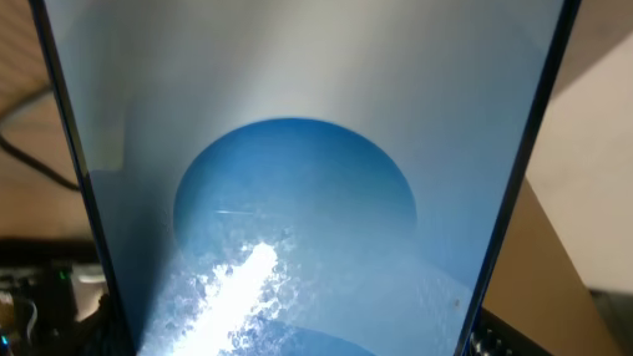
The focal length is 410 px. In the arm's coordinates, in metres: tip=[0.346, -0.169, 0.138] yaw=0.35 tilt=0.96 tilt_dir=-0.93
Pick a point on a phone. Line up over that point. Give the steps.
Phone: pixel (302, 97)
Going straight down, the gripper lands at: (291, 327)
Offset right in the picture: about 0.017 m
Offset up in the picture: about 0.037 m
Picture right, in the arm's axes = (cos(yaw), sin(yaw)) = (cos(0.35), sin(0.35)) = (0.939, 0.343)
Picture up, in the arm's axes = (-sin(yaw), cos(yaw)) = (-0.343, 0.939)
Move = offset right * picture right + offset up * picture up = 0.017 * (0.939, 0.343) + 0.037 * (-0.343, 0.939) = (0.003, 0.041) m
Goal = tip + move = (0.346, -0.169) + (0.003, 0.041) = (0.349, -0.128) m
Length of the move = sqrt(0.003^2 + 0.041^2) = 0.041 m
Lined up before moving (within 0.02 m)? 0.041 >= 0.02, so no
